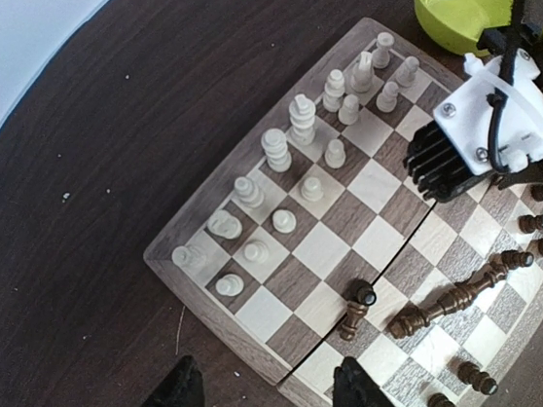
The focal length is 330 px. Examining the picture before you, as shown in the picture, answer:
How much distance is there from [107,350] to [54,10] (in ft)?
1.336

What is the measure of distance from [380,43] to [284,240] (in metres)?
0.165

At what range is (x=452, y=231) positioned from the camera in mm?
218

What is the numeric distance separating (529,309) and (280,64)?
305 millimetres

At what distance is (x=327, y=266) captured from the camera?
225 millimetres

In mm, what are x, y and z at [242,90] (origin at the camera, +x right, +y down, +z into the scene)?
(-26, -103, 285)

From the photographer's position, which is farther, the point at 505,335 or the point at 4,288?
the point at 4,288

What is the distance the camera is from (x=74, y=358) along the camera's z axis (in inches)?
10.18

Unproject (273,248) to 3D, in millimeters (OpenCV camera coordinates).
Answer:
(2, 32, 231)

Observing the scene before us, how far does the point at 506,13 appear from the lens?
22.9cm

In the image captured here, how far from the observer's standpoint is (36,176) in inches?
11.78

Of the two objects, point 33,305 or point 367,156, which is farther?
point 33,305

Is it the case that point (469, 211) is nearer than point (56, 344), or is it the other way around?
point (469, 211)

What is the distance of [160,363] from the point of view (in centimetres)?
25.0

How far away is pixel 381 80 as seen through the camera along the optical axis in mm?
246

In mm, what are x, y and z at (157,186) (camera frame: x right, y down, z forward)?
(-101, -15, 278)

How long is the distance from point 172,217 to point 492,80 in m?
0.249

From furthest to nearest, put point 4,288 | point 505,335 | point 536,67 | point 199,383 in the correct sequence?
1. point 4,288
2. point 505,335
3. point 536,67
4. point 199,383

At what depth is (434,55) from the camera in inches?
10.66

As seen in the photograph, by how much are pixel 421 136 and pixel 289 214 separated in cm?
11.3

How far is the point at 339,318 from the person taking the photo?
21.7 centimetres

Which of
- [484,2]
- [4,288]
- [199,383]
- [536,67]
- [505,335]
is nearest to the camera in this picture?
[199,383]

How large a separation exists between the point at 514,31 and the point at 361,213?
155 millimetres
